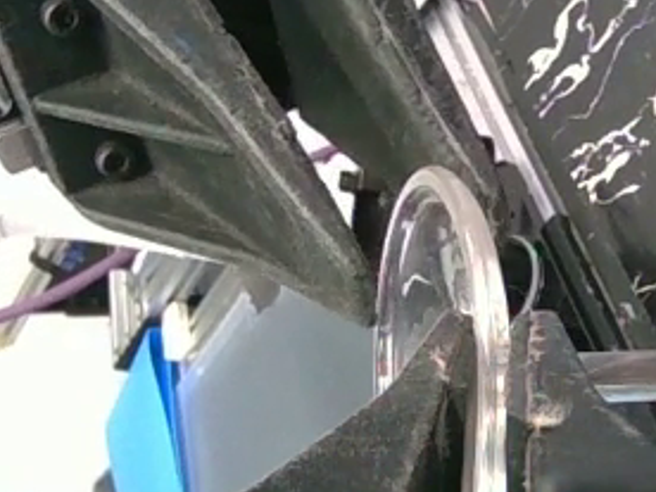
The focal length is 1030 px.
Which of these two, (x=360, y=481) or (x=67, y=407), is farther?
(x=67, y=407)

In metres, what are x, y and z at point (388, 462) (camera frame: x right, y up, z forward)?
(0.005, -0.018, 0.088)

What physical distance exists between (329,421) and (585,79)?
1.155ft

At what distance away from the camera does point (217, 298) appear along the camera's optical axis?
110.8 centimetres

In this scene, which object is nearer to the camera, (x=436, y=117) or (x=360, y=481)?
(x=360, y=481)

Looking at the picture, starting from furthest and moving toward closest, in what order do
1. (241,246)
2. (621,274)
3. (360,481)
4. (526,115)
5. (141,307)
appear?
(141,307) > (526,115) > (621,274) > (241,246) > (360,481)

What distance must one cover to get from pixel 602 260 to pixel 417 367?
51.9 centimetres

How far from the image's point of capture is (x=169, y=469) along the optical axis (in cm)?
107.3

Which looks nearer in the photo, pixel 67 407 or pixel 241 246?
pixel 241 246

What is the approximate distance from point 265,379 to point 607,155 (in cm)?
44.1

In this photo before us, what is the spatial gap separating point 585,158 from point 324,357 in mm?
323

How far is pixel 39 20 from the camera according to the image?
0.194m

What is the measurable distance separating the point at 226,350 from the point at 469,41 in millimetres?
417

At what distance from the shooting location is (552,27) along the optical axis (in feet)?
2.339

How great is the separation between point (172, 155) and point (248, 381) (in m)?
0.809

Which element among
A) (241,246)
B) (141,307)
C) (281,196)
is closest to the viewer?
(281,196)

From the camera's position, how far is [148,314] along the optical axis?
1.196 m

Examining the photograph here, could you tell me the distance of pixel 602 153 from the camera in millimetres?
634

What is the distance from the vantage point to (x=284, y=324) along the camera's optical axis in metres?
0.960

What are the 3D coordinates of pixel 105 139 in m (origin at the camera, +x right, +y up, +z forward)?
(-0.040, 0.020, 0.206)

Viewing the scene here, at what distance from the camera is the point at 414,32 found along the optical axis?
0.584 ft

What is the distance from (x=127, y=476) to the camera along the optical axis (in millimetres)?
1173

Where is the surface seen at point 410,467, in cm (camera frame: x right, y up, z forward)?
(0.7, -1.8, 8.7)
